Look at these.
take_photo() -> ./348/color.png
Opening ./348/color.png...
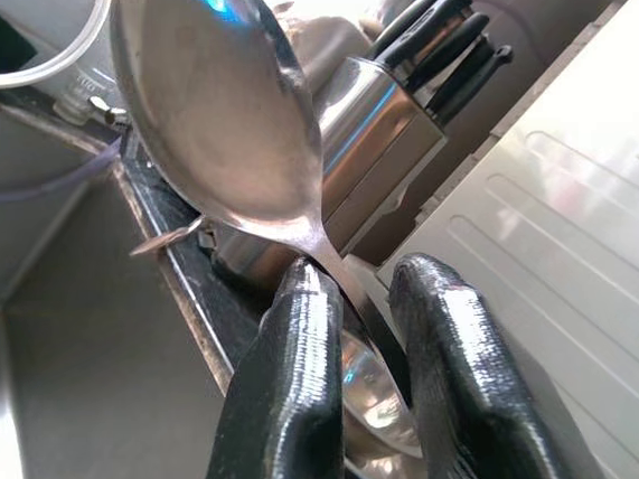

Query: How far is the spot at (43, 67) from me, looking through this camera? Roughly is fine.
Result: 42 cm
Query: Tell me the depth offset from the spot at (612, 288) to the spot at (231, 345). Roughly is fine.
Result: -22 cm
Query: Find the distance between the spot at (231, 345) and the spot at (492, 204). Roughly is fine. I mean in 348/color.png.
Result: 48 cm
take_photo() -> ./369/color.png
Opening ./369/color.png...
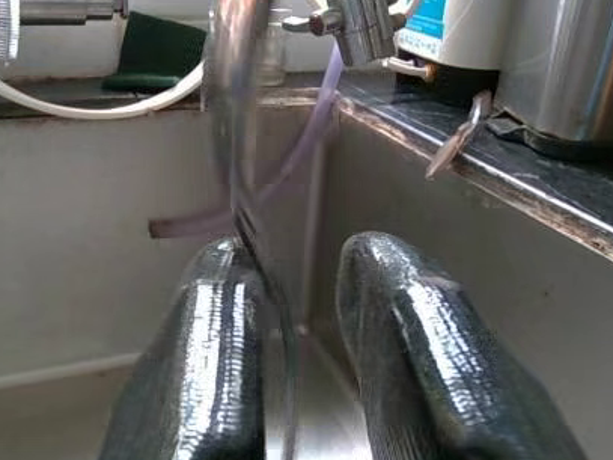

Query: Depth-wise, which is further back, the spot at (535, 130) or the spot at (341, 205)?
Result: the spot at (341, 205)
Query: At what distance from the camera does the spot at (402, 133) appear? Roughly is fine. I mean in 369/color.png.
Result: 40 cm
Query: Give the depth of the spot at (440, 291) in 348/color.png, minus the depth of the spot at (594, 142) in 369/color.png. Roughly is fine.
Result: -28 cm
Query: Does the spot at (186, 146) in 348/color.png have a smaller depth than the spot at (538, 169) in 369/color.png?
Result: yep
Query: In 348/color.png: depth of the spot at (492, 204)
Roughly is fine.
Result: 66 cm
